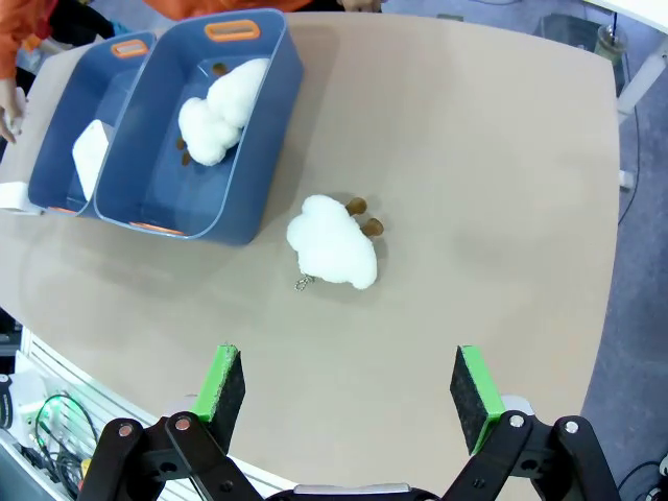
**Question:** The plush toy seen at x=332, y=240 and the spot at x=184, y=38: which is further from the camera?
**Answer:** spot at x=184, y=38

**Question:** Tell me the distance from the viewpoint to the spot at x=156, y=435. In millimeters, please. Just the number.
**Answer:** 91

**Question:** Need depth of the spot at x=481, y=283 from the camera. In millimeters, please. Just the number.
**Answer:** 365

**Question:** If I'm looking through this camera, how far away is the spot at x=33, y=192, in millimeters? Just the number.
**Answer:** 454

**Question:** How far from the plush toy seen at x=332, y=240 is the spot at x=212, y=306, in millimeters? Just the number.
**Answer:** 178

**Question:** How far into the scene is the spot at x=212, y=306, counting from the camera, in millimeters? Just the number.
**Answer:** 435

